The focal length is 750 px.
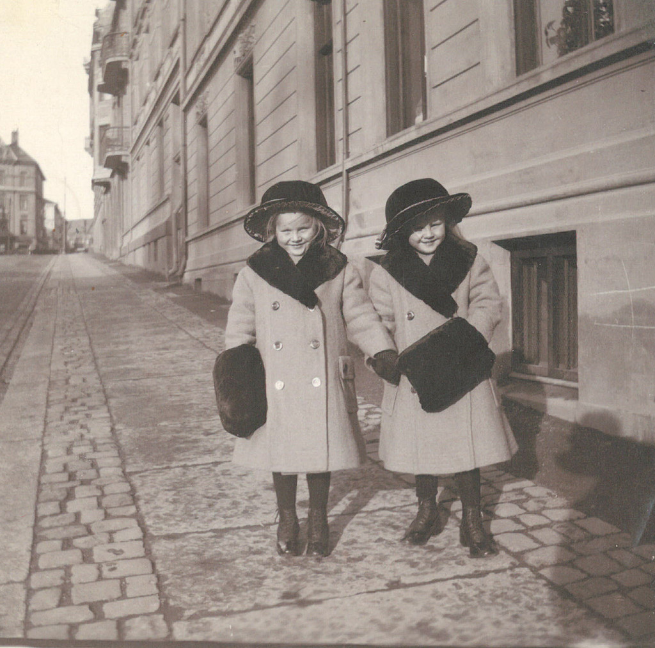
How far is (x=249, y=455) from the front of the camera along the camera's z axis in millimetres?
3072

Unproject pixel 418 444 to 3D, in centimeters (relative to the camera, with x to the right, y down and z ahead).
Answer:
(37, 49, 303)

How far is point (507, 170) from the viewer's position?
214 inches

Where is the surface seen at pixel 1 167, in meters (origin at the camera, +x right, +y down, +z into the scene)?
(-2.58, -1.24, 5.94)

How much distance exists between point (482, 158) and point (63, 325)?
7.87m

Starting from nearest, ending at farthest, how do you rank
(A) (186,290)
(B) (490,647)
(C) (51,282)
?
(B) (490,647), (A) (186,290), (C) (51,282)

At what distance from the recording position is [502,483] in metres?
3.98

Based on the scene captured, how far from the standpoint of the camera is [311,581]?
284 cm

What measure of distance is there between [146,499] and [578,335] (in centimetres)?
273

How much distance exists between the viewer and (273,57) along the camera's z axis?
11.2 metres

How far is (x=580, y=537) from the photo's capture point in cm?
318

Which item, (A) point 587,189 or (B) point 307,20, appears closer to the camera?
(A) point 587,189

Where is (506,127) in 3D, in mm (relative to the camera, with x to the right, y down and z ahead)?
(1321, -1446, 5520)

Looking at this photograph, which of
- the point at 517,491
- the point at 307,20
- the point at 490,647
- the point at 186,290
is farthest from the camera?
the point at 186,290

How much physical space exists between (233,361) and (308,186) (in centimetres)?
78

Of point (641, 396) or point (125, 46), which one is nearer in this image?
point (641, 396)

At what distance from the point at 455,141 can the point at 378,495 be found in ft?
11.4

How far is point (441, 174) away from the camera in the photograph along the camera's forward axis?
21.3 ft

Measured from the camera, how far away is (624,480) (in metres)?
3.82

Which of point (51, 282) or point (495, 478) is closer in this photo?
point (495, 478)

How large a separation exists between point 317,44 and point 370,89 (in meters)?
2.20

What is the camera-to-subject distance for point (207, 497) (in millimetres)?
3877

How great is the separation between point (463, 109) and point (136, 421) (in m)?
3.53
